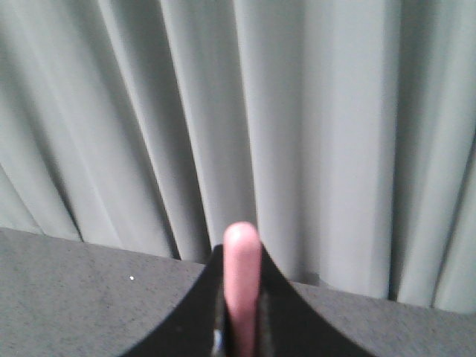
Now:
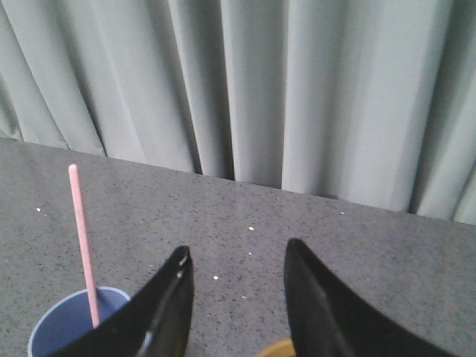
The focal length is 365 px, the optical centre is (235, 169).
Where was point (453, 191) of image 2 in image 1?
[430, 281]
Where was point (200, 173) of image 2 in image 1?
[178, 258]
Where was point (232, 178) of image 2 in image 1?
hidden
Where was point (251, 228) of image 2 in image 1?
hidden
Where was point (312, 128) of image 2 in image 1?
[288, 217]
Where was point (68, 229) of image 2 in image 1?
[40, 336]
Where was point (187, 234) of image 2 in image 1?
hidden
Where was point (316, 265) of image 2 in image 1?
on the gripper
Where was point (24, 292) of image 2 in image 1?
out of view
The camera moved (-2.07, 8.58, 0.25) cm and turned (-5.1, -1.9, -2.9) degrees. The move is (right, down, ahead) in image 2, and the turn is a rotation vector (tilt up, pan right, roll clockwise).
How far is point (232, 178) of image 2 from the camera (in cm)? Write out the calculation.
In image 1: hidden, so can't triangulate
Estimated depth ≈ 67.7 cm
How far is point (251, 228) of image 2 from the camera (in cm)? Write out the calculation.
In image 1: hidden, so can't triangulate
Estimated depth ≈ 51.9 cm
